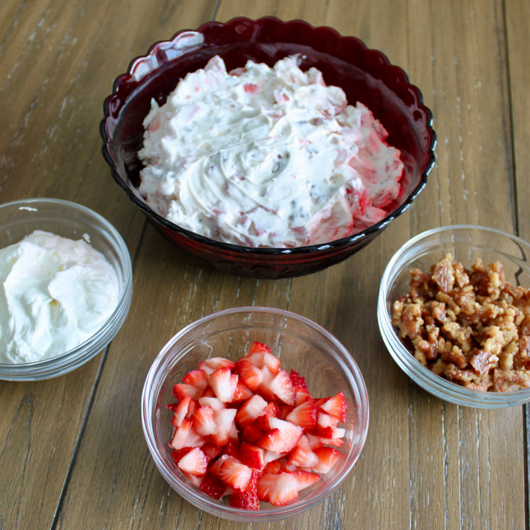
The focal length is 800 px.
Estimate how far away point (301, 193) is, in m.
0.501
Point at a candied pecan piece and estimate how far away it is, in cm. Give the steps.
Location: (444, 273)
Edges: (444, 292), (446, 254)
Size in the image = √((446 - 444)² + (292 - 254)²) = 38 px
Physical size ≈ 2.4 cm
Depth = focal length · physical size / size in the image = 800 · 2.4 / 38 = 50.5 cm
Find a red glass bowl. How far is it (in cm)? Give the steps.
Location: (269, 48)
Edges: (105, 117), (434, 133)
Size in the image = √((434 - 105)² + (133 - 117)²) = 329 px
Physical size ≈ 22.9 cm
Depth = focal length · physical size / size in the image = 800 · 22.9 / 329 = 55.7 cm
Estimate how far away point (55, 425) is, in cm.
49.0
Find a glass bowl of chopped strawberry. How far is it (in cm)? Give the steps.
Location: (255, 413)
Edges: (142, 407), (366, 421)
Size in the image = √((366 - 142)² + (421 - 407)²) = 224 px
Physical size ≈ 13.3 cm
Depth = focal length · physical size / size in the image = 800 · 13.3 / 224 = 47.5 cm
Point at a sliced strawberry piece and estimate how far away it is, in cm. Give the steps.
Location: (280, 436)
Edges: (257, 444), (301, 427)
Size in the image = √((301 - 257)² + (444 - 427)²) = 47 px
Physical size ≈ 2.7 cm
Depth = focal length · physical size / size in the image = 800 · 2.7 / 47 = 46.0 cm
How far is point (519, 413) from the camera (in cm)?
50.7
